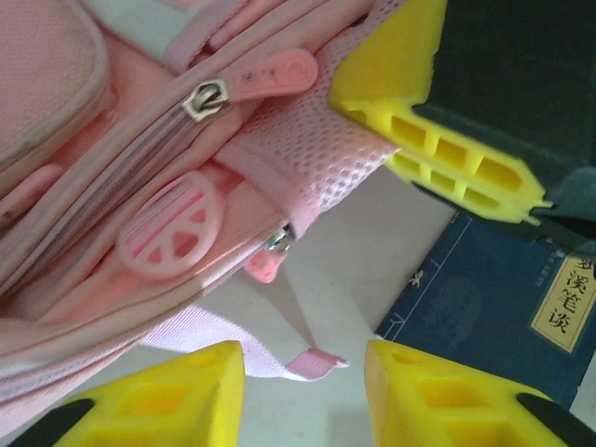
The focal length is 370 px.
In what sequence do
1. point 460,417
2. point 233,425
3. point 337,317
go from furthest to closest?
1. point 337,317
2. point 233,425
3. point 460,417

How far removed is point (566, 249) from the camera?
91 mm

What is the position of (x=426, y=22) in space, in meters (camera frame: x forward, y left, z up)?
(0.080, -0.028, 0.044)

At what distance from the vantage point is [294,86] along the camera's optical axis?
0.109m

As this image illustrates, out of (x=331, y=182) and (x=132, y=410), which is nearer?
(x=132, y=410)

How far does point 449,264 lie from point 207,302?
0.567 ft

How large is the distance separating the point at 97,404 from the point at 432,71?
90 millimetres

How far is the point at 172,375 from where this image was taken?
0.072 metres

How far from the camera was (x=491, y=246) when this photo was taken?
10.94 inches

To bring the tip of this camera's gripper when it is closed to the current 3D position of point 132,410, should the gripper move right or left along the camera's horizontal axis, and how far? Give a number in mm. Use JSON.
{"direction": "left", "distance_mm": 31}

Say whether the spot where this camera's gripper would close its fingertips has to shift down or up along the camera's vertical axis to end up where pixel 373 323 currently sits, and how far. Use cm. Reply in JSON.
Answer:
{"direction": "down", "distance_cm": 3.6}

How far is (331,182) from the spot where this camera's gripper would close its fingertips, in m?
0.046

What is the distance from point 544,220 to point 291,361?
7.20 inches

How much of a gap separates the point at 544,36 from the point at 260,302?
202 mm

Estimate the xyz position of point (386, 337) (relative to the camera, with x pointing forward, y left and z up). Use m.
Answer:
(0.242, -0.058, -0.077)

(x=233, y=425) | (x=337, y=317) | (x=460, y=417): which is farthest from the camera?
(x=337, y=317)

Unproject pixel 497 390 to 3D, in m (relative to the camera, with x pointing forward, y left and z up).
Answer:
(0.065, -0.036, -0.030)

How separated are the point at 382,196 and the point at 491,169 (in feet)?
0.637

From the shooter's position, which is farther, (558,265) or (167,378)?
(558,265)

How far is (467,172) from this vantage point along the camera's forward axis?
8.6cm

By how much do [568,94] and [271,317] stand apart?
0.202 m

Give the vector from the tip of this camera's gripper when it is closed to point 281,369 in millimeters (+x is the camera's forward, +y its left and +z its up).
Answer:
(133, 12, -57)

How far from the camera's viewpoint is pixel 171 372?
7.3 centimetres

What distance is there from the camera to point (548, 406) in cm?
6.0

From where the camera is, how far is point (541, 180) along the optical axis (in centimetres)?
7.1

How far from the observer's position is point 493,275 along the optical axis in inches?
10.72

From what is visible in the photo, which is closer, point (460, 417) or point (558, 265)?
point (460, 417)
